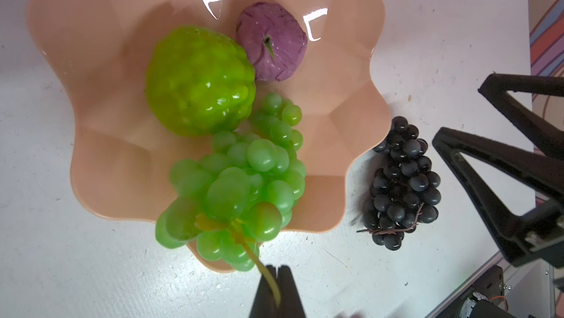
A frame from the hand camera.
Is the bumpy lime-green ball near <200, 86> too wide for gripper fingers that max out at 100 mm? Reply YES or NO. NO
If the bumpy lime-green ball near <200, 86> is your reference, is the purple ball near <271, 37> up or down in this image? up
